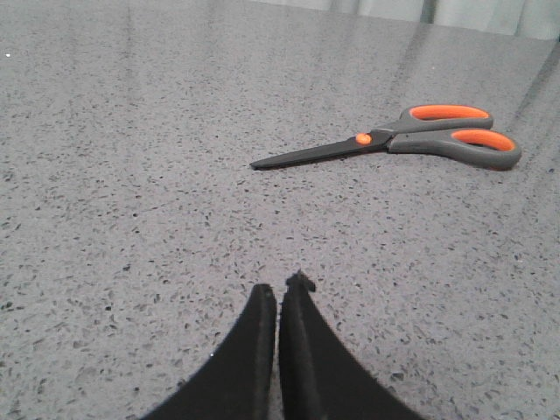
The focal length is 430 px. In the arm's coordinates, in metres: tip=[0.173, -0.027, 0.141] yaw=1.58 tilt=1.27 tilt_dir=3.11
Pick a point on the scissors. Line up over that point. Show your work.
Scissors: at (393, 144)
Spot straight below the gripper: (260, 393)
Error right in the image ~ 0.084 m
Error up in the image ~ 0.174 m
Image right, in the arm's axes = (cos(yaw), sin(yaw)) = (cos(1.58), sin(1.58)) = (-0.009, 1.000)
Image up, in the arm's axes = (-sin(yaw), cos(yaw)) = (-1.000, -0.009)
Move = error right * image right + error up * image up = 0.084 * (-0.009, 1.000) + 0.174 * (-1.000, -0.009) = (-0.175, 0.082) m
Goal = tip + move = (0.173, -0.027) + (-0.175, 0.082) = (-0.002, 0.055) m
Distance to move = sqrt((-0.175)**2 + 0.082**2) = 0.193 m
Lined up to begin with (within 0.02 m)? 0.193 >= 0.02, so no
